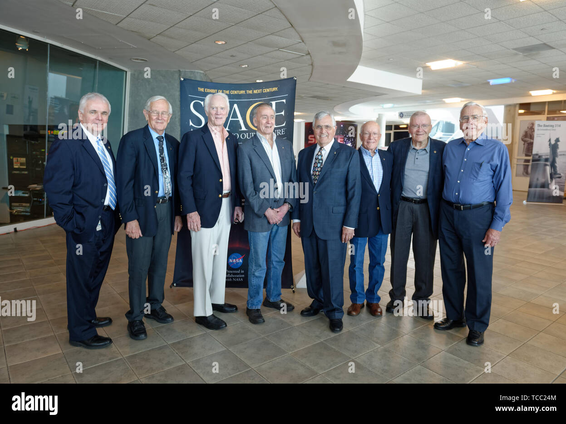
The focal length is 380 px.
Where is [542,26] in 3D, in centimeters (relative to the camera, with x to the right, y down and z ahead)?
(470, -337, 694)

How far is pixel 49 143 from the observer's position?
7.60 meters

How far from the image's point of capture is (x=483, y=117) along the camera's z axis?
2999 mm

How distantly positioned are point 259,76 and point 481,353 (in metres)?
9.60

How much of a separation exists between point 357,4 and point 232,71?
4870mm

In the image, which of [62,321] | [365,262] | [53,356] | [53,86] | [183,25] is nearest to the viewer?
[53,356]

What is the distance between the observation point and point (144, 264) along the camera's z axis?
3107 mm

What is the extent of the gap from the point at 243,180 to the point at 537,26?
6.94 metres

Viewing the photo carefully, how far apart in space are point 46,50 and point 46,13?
6.25 feet

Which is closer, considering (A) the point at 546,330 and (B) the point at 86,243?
(B) the point at 86,243

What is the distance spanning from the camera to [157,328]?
3.25 meters

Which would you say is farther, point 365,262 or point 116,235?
point 116,235

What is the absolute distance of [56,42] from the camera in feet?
24.4

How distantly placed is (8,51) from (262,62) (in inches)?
194

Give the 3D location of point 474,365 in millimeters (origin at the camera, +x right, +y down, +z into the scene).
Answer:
(1359, 1092, 2721)

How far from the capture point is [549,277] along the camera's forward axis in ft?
16.3

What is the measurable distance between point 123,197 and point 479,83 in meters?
12.9

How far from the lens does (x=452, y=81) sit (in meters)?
12.2

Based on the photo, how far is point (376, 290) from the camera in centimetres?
363

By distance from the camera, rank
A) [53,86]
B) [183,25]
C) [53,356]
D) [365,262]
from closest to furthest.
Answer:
1. [53,356]
2. [365,262]
3. [183,25]
4. [53,86]

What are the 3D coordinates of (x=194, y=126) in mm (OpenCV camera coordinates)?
(-883, -856, 3854)

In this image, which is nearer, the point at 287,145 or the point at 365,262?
the point at 287,145

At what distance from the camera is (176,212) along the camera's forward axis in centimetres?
343
